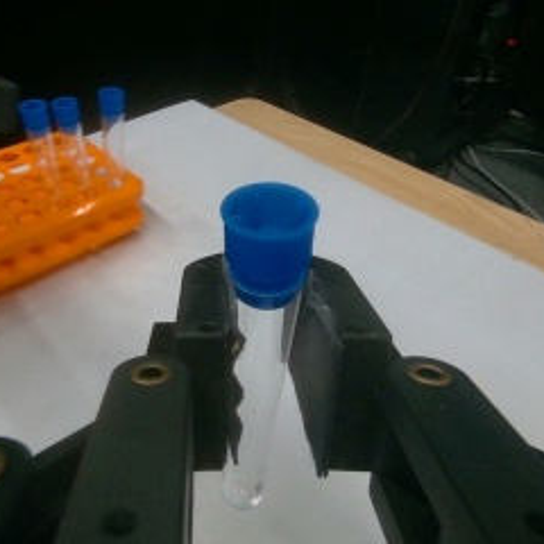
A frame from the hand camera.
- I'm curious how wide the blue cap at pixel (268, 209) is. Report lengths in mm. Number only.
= 12
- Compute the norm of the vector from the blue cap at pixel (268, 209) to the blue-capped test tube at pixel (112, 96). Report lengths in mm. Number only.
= 282
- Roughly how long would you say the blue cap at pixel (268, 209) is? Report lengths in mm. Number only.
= 19
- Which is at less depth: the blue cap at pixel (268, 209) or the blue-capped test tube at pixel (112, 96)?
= blue cap
